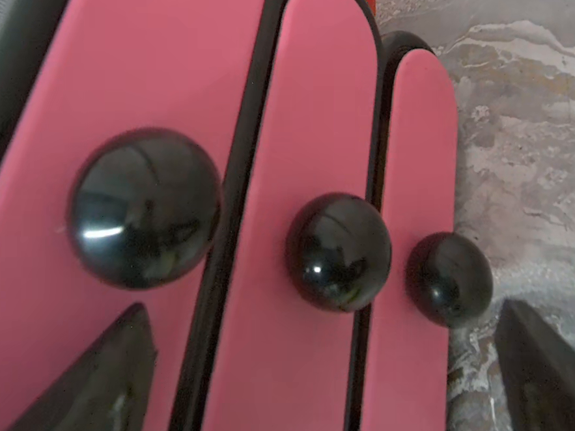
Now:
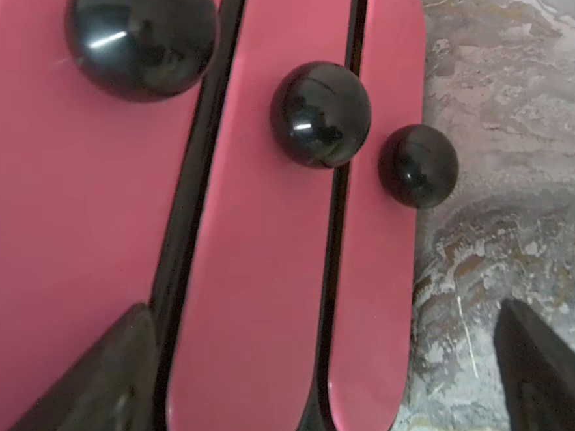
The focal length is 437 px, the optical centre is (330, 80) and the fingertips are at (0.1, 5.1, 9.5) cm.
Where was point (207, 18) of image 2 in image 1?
[209, 193]
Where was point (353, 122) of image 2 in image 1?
[372, 261]
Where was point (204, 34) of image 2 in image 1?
[206, 209]
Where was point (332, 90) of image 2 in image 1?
[348, 230]
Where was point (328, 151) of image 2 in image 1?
[346, 298]
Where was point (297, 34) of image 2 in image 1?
[313, 160]
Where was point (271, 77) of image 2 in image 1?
[286, 211]
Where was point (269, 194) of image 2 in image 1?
[285, 330]
